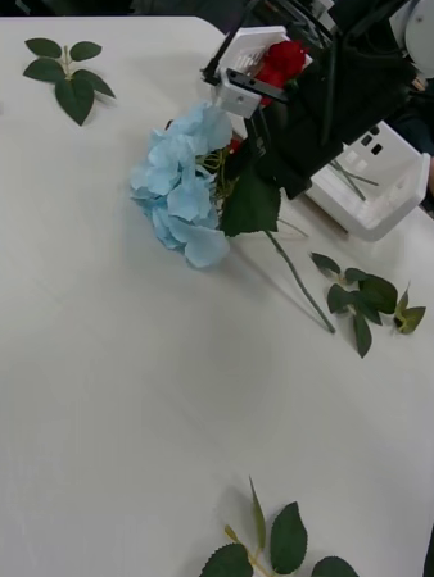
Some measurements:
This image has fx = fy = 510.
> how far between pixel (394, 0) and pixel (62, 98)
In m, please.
~0.360 metres.
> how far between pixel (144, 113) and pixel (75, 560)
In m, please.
~0.544 metres.
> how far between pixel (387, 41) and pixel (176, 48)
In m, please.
~0.561 metres.
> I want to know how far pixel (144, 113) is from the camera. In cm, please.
~66.3 centimetres.
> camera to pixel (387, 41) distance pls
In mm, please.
~421 millimetres.
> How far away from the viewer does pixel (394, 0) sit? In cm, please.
~41.1 centimetres.
